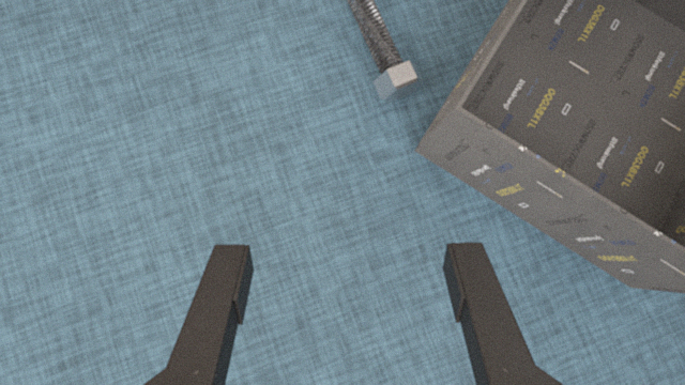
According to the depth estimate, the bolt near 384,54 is 27 cm from the camera.
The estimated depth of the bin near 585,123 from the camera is 29 cm.
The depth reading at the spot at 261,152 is 28 cm.
